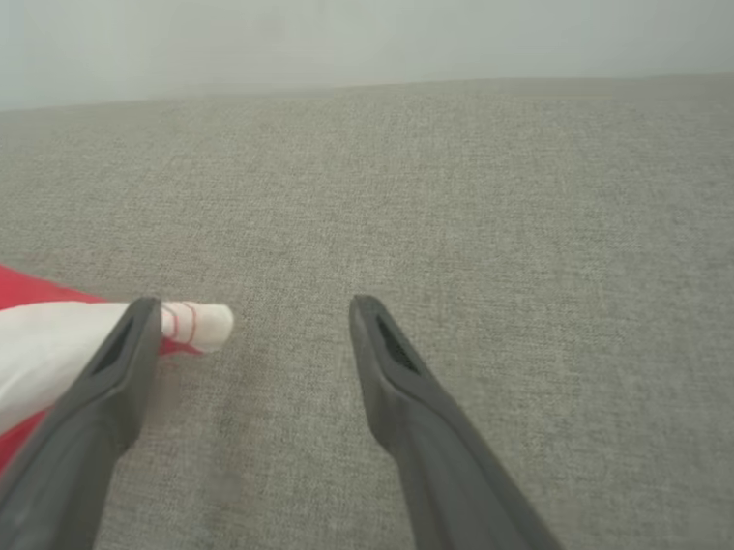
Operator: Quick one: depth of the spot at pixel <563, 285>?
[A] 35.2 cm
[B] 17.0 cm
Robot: B
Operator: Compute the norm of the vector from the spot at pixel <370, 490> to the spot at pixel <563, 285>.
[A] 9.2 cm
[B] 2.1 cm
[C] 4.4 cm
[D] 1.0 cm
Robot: A
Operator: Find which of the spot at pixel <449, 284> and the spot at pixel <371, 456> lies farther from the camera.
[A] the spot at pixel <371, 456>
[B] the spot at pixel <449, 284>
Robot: B
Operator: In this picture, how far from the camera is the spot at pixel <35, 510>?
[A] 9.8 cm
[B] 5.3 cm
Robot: B
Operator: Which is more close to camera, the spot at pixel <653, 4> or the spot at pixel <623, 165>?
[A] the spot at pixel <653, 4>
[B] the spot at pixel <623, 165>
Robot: B
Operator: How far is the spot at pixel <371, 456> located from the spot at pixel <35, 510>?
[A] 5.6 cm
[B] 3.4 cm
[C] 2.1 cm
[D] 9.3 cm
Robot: D
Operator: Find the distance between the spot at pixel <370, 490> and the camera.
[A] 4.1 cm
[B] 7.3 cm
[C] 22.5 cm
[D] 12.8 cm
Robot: D
